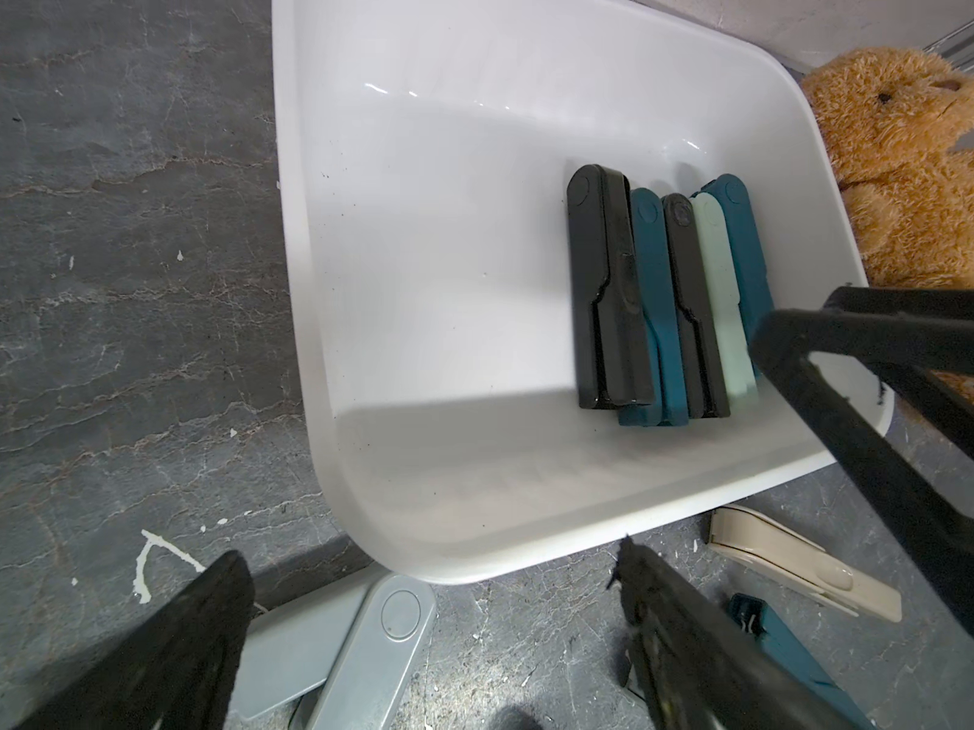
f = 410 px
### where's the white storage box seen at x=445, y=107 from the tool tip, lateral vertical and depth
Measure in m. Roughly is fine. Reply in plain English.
I'd say 0.00 meters to the right, 0.10 meters up and 0.22 meters forward.

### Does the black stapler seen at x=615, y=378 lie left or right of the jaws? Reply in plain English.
Right, as far as I can tell.

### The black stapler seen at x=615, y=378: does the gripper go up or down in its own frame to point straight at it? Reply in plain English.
In the gripper's frame, pointing straight at the black stapler seen at x=615, y=378 requires the gripper to move down.

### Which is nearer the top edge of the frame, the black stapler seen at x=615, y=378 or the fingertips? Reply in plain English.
The black stapler seen at x=615, y=378 is nearer the top of the frame than the fingertips.

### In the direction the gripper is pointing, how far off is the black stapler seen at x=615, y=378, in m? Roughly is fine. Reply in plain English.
0.13 meters in the pointing direction.

